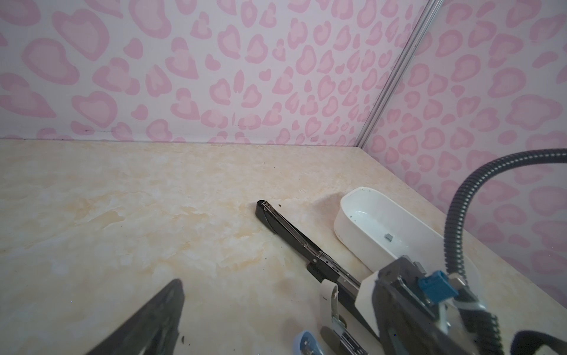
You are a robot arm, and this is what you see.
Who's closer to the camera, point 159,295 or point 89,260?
point 159,295

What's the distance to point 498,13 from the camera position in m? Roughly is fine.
0.54 metres

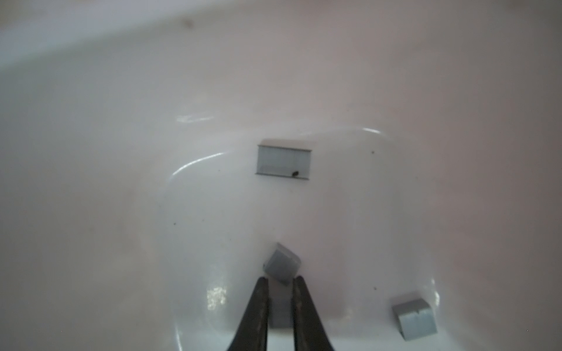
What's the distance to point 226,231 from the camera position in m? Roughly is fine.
0.10 metres

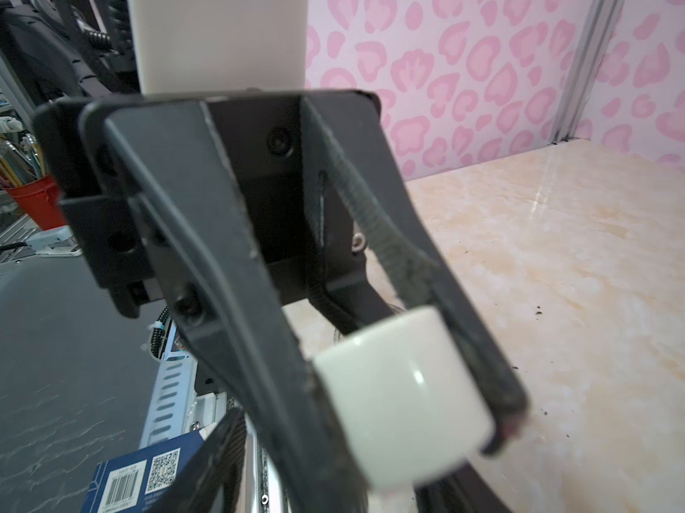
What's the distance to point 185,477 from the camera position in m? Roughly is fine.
0.06 metres

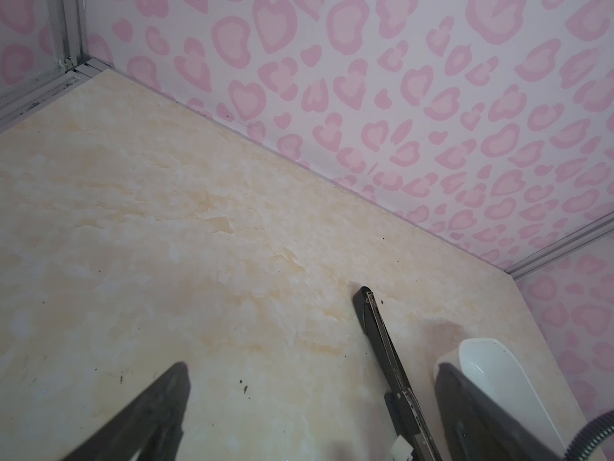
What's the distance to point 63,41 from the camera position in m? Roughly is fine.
0.43 metres

